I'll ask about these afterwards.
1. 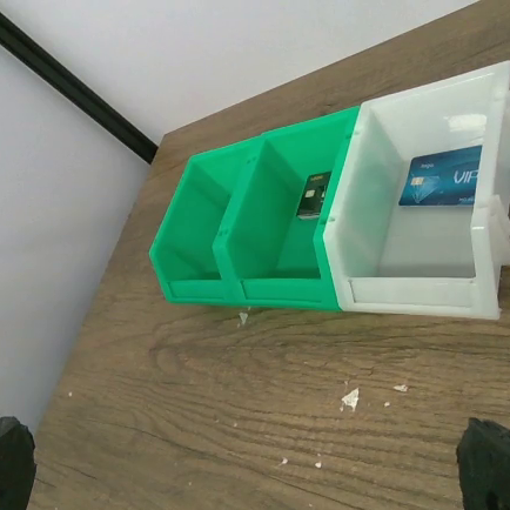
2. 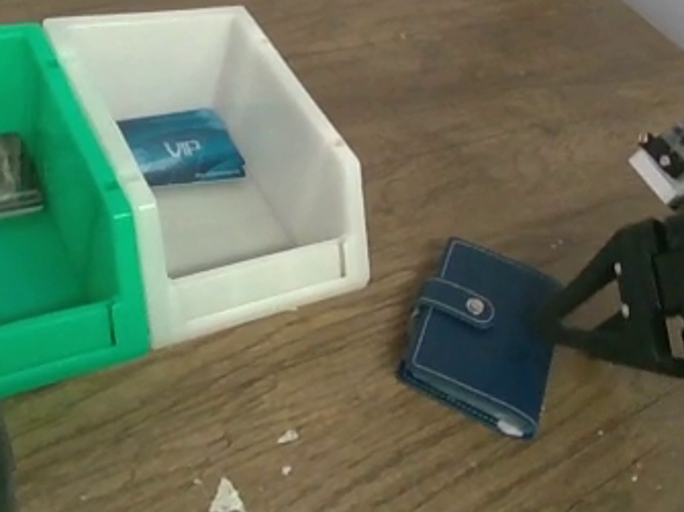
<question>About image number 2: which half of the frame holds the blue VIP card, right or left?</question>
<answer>Left.</answer>
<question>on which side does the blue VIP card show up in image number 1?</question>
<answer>Right.</answer>
